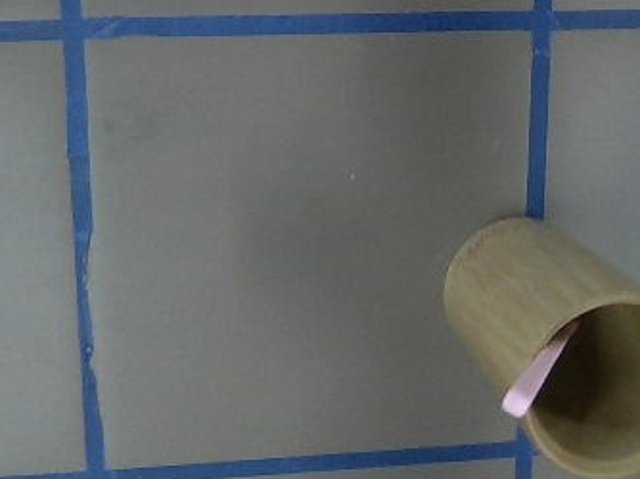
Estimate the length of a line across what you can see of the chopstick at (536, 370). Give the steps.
True size ≈ 4.3 cm
Edges: (510, 413), (565, 325)
Size in the image = sqrt((565 - 510)^2 + (413 - 325)^2) = 104 px
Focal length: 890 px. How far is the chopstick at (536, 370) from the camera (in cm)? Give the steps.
Depth = focal length * true size / size in the image = 890 * 4.3 / 104 = 36.8 cm
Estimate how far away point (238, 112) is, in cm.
44.8
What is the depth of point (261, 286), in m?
0.468
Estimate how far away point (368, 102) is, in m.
0.455
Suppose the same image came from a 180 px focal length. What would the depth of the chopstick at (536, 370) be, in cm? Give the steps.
Depth = focal length * true size / size in the image = 180 * 4.3 / 104 = 7.4 cm
